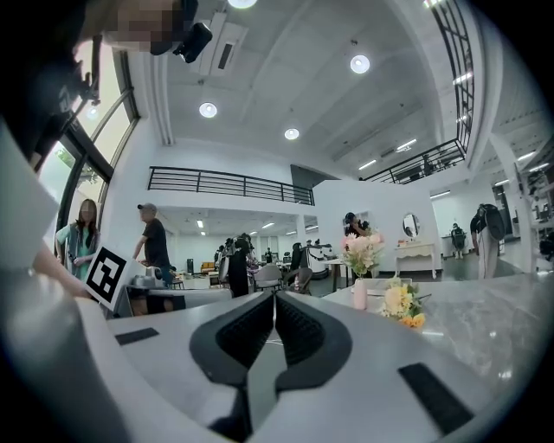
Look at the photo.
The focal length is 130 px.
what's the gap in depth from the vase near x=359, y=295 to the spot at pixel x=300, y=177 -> Roughly 16.8 ft
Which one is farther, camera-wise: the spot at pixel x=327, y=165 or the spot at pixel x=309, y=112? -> The spot at pixel x=327, y=165
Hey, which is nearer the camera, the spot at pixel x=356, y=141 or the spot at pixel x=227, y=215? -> The spot at pixel x=227, y=215
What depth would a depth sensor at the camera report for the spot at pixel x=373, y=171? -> Roughly 21.2 ft
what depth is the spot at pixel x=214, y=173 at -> Roughly 12.2 ft
